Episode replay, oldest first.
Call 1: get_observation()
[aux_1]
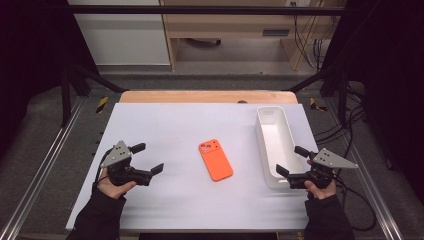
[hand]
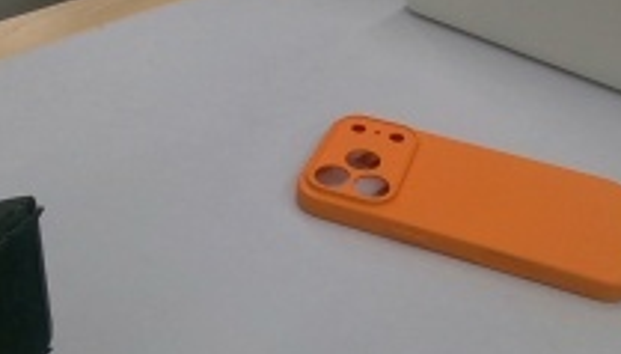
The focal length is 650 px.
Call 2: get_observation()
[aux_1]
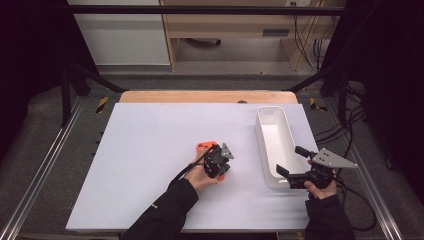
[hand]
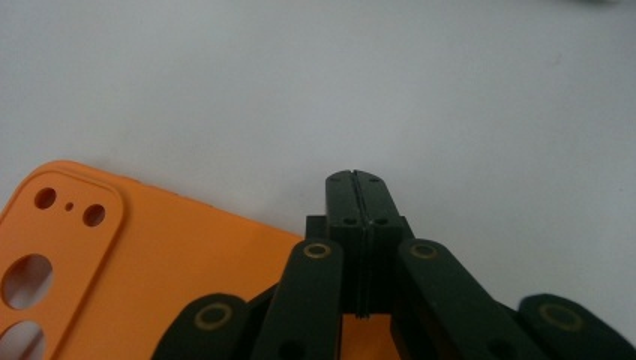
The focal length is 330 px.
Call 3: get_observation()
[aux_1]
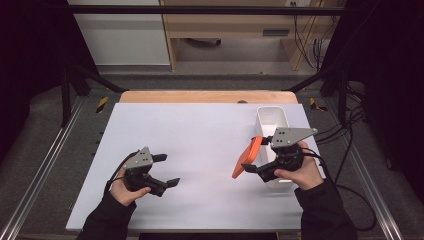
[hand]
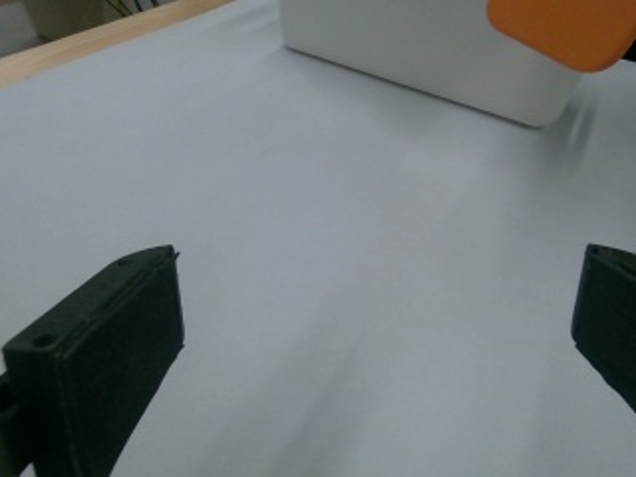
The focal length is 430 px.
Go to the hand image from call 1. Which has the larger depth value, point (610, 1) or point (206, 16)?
point (206, 16)
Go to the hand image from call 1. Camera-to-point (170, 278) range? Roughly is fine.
about 26 cm
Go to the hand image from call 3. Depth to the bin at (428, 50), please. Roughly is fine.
about 34 cm
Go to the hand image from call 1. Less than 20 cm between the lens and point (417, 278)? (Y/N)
N
